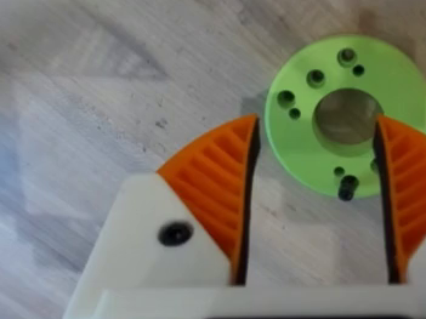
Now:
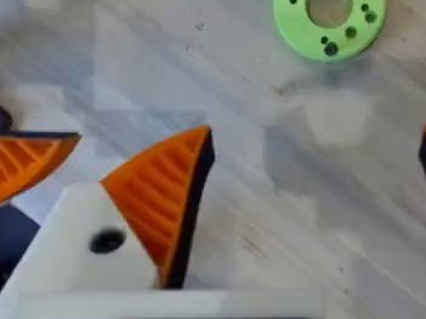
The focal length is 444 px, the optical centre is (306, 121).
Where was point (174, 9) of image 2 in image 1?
[123, 97]
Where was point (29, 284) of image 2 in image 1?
on the gripper
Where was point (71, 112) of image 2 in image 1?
out of view
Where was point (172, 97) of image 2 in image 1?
hidden
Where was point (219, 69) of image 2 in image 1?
hidden
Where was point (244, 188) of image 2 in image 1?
out of view
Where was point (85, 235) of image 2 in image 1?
on the gripper
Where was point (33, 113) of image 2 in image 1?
out of view
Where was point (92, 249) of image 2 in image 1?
on the gripper
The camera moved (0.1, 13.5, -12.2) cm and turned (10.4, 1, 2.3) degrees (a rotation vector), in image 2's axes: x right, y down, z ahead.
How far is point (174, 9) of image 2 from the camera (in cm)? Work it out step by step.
Match in image 1: (123, 97)
Lens distortion: small
With the camera's turn undone = (123, 97) rotated by (-10.4, -1, -2.3) degrees = (113, 186)
Disparity in y = 186 - 9 = 177 px
Pixels from centre = 186 - 121 = 65 px
Depth = (focal length · move down - pixels from centre · move ahead) / disparity = (444 · 13.5 - 65 · (-12.2)) / 177 = (5994 - (-793)) / 177 = 6787 / 177 = 38.3 cm
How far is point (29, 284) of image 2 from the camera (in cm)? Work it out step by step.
Match in image 1: it moves with the camera, so can't triangulate
Depth ≈ 10.6 cm
